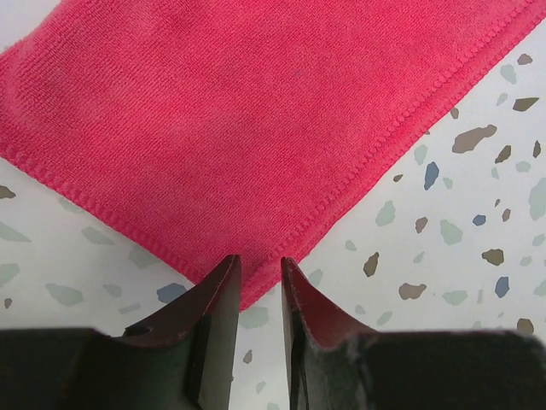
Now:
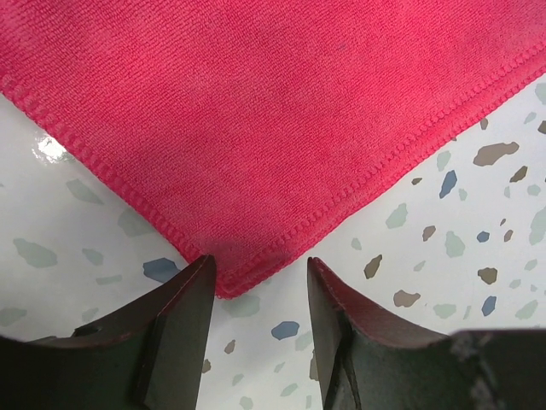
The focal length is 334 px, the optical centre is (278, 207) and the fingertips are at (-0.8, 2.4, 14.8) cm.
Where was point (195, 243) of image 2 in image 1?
[198, 267]
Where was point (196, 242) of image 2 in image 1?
[199, 266]
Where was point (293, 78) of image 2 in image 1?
[258, 108]
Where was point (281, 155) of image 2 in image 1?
[260, 176]
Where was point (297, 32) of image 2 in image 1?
[253, 69]
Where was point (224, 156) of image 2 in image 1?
[209, 186]
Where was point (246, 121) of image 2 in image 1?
[224, 153]
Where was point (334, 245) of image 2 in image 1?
[329, 250]
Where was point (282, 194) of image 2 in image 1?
[268, 211]
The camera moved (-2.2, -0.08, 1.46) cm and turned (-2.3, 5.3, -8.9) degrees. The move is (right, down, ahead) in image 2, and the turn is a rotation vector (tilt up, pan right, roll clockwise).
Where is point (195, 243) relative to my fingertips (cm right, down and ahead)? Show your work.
Match in image 1: (198, 267)
Lens distortion: small
Without the rotation = (198, 267) rotated by (2.3, -5.3, 8.9) degrees = (158, 239)
Shift in x = 158 − 195 = -37 px
Pixels from centre = 158 − 278 = -120 px
Depth = (focal length × move right − pixels from centre × move ahead) ÷ shift = (334 × (-2.2) − (-120) × 1.46) ÷ (-37) = (-734.8 − (-175.2)) ÷ (-37) = -559.6 ÷ (-37) = 15.1 cm
Right of the camera = (x − centre x) × depth ÷ focal length = (195 − 278) × 15.1 ÷ 334 = -3.8 cm
Down from the camera = (y − centre y) × depth ÷ focal length = (243 − 207) × 15.1 ÷ 334 = 1.6 cm
Offset = (right, down, depth) − fingertips = (-3.8, 1.6, 15.1) − (-0.8, 2.4, 14.8) = (-3.0, -0.8, 0.3) cm
Would the fingertips close on that exact spot? maybe
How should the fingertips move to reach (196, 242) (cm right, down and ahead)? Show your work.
Match in image 1: (199, 266)
Lens distortion: small
Without the rotation = (199, 266) rotated by (2.3, -5.3, 8.9) degrees = (159, 238)
Shift in x = 159 − 196 = -37 px
Pixels from centre = 159 − 278 = -119 px
Depth = (focal length × move right − pixels from centre × move ahead) ÷ shift = (334 × (-2.2) − (-119) × 1.46) ÷ (-37) = (-734.8 − (-173.74)) ÷ (-37) = -561.06 ÷ (-37) = 15.2 cm
Right of the camera = (x − centre x) × depth ÷ focal length = (196 − 278) × 15.2 ÷ 334 = -3.7 cm
Down from the camera = (y − centre y) × depth ÷ focal length = (242 − 207) × 15.2 ÷ 334 = 1.6 cm
Offset = (right, down, depth) − fingertips = (-3.7, 1.6, 15.2) − (-0.8, 2.4, 14.8) = (-2.9, -0.8, 0.4) cm
Would the fingertips close on that exact spot? maybe
